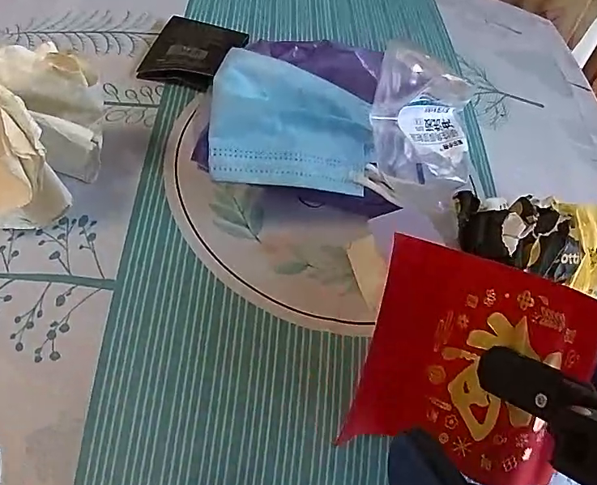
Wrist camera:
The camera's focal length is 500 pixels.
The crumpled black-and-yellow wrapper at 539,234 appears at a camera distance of 23.2 centimetres.
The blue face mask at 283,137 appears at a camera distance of 23.6 centimetres.
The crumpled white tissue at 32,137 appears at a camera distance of 19.2 centimetres.
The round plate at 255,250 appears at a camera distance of 25.8 centimetres.
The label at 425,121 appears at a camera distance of 25.1 centimetres.
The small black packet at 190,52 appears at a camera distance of 30.8 centimetres.
